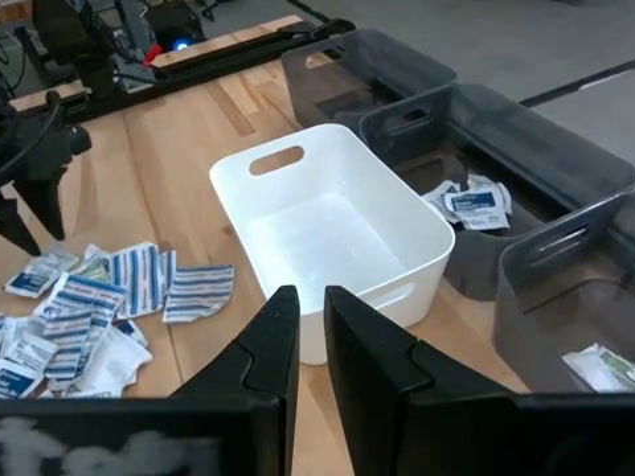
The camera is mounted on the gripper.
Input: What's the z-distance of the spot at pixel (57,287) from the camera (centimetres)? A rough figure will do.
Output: 39 centimetres.
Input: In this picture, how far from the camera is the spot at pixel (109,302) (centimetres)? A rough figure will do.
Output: 38 centimetres.
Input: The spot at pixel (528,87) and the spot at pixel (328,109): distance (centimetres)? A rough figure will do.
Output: 209 centimetres.
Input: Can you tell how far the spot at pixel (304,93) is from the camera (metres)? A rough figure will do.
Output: 0.58 metres.
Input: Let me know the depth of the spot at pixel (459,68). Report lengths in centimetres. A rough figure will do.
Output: 253 centimetres.
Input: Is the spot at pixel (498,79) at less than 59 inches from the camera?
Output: No.
